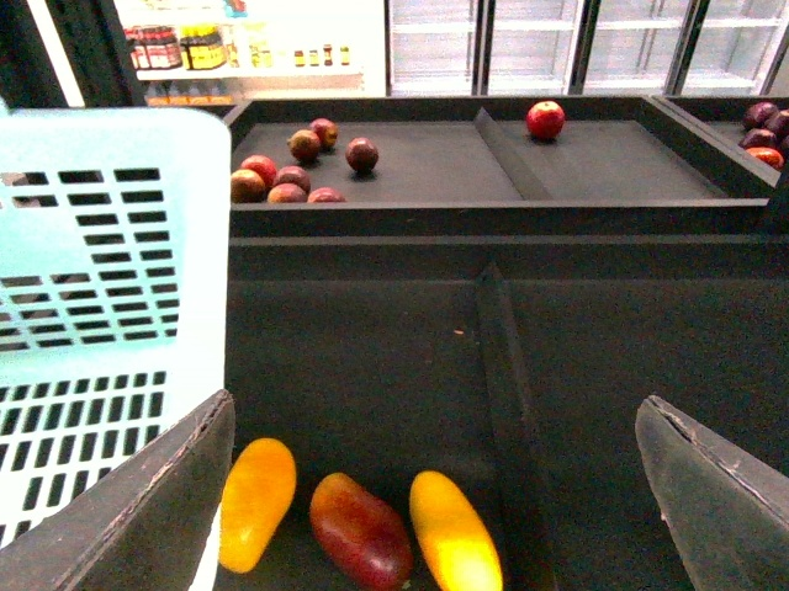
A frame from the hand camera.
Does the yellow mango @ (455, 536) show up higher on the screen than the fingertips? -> No
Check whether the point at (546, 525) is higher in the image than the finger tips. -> No
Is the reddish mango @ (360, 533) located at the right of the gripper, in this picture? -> No
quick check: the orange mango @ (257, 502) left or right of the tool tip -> left
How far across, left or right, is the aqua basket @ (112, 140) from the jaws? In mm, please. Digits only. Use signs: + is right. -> -172
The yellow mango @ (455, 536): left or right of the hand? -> right
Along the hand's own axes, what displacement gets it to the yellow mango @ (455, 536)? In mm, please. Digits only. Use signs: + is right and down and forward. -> 43, 316, 187
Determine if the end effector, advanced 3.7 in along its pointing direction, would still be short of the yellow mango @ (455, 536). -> Yes
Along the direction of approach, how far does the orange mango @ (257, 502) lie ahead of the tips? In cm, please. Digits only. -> 20.7
